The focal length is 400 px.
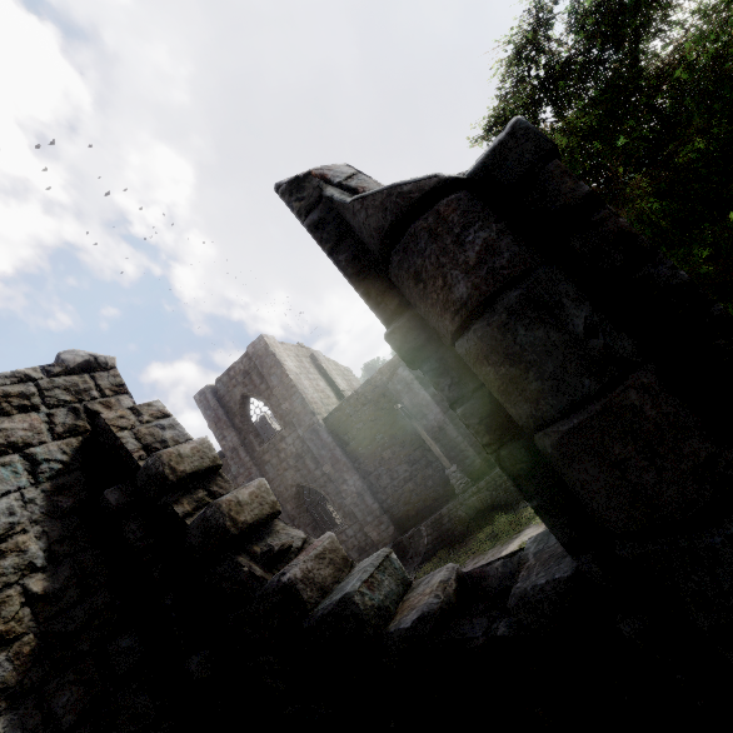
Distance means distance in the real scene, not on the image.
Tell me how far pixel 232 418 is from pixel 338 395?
6735 millimetres

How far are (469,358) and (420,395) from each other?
17.3 metres

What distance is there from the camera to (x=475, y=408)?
7.71 feet

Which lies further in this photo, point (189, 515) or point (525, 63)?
point (525, 63)

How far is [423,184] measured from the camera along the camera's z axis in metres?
2.08

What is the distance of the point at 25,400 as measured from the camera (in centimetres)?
507

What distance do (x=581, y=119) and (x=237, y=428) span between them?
21932mm

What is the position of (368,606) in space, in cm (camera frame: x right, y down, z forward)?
(2, 200, 337)

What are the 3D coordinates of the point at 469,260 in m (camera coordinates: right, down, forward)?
(0.51, -0.52, 1.97)

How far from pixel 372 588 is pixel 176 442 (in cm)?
320

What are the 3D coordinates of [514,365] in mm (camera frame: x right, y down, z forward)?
(707, -2, 1906)

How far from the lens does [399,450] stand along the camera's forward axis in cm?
1984

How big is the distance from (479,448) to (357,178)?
17503mm

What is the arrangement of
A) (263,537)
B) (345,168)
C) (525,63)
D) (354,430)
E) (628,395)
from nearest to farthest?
(628,395), (345,168), (263,537), (525,63), (354,430)

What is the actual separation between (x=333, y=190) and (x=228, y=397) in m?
22.5

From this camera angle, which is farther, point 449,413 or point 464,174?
point 449,413

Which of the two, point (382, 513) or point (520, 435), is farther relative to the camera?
point (382, 513)

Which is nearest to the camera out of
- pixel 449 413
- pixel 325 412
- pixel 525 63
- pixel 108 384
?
pixel 525 63

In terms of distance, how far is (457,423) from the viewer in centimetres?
1894

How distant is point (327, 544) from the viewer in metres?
4.18

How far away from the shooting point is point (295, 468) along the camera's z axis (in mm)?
21610

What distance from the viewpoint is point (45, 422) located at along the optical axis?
5065mm

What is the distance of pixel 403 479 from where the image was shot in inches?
776
